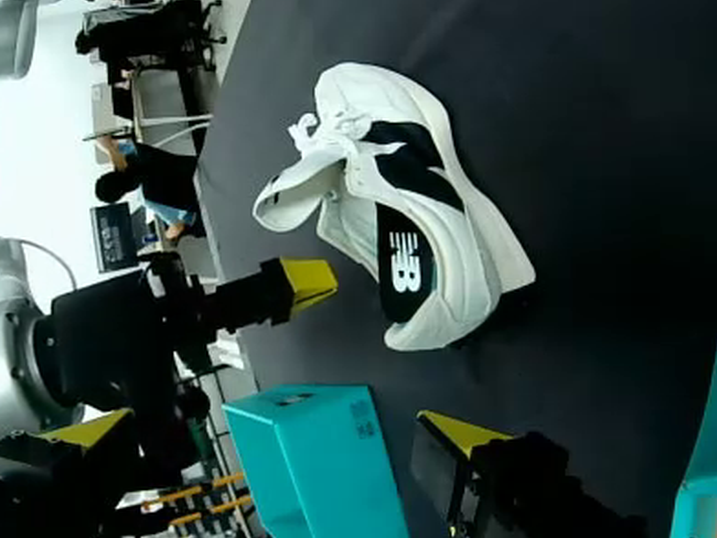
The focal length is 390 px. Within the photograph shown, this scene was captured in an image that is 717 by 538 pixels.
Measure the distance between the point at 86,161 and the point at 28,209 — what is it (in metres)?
0.720

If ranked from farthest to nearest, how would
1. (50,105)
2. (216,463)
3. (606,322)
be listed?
(50,105)
(216,463)
(606,322)

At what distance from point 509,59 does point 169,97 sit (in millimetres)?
4065

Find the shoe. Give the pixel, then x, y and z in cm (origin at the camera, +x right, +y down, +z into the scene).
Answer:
(401, 216), at (3.2, -3.8, 28.4)

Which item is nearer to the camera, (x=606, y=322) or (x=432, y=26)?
(x=606, y=322)

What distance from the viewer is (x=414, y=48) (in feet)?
1.045

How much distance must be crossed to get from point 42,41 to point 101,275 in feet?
9.942

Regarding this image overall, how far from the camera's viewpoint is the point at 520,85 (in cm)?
24.9

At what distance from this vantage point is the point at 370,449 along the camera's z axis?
1.587 feet

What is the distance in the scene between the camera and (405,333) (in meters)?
0.252

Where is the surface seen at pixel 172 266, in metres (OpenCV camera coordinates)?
(-0.095, -0.002, 0.182)

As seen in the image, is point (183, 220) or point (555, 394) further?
point (183, 220)

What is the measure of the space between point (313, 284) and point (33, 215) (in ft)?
11.646

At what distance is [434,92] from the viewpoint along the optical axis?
1.040 feet

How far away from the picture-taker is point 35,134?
2.561 m

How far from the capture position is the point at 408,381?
43.5 cm

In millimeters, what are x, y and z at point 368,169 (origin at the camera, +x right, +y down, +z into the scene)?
(9, -73, 280)

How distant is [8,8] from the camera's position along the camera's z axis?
0.289 metres
